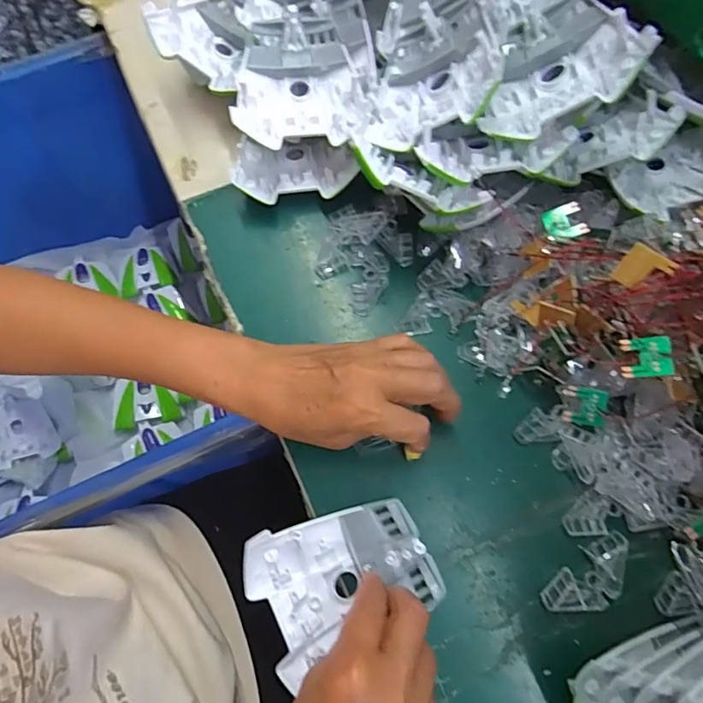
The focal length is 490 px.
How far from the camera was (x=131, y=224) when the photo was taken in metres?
0.795

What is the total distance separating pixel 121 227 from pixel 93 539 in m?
0.562

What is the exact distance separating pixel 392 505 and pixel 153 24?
1.368 ft

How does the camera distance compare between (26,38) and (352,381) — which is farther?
(26,38)

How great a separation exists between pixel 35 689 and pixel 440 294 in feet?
1.123

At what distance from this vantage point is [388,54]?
14.95 inches

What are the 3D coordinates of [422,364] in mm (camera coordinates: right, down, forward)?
(45, 8, 307)

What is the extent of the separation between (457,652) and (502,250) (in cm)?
27.3

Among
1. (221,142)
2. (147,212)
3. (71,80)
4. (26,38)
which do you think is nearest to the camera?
(221,142)

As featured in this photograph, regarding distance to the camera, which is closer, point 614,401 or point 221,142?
point 614,401

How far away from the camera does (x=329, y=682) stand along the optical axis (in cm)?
22.8

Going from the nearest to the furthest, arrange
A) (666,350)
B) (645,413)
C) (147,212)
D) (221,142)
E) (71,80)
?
(666,350) → (645,413) → (221,142) → (71,80) → (147,212)

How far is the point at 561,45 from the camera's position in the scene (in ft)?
1.085

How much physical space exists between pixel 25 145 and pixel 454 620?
71.4 centimetres

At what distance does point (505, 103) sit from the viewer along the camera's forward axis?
0.346 metres

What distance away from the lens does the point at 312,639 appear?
11.90 inches

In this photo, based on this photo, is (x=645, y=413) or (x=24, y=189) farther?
(x=24, y=189)

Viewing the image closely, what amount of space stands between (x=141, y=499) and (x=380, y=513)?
0.977ft

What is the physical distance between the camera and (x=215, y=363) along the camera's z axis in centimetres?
31.0

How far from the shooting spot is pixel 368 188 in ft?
1.290

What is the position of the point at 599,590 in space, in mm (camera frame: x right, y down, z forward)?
(159, 153, 312)

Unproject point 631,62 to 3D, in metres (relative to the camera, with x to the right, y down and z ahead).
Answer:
(0.169, -0.174, 0.293)

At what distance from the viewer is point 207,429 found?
409mm
